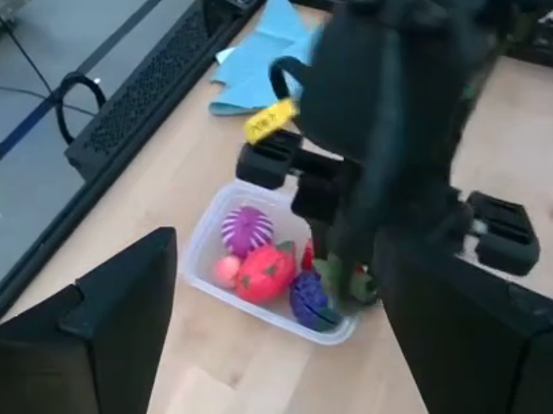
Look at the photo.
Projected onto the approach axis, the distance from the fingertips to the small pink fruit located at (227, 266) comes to 28.7cm.
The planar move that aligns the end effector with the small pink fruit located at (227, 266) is 2.2cm to the left and 18.3cm down.
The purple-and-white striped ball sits 34.1cm from the gripper's fingertips.
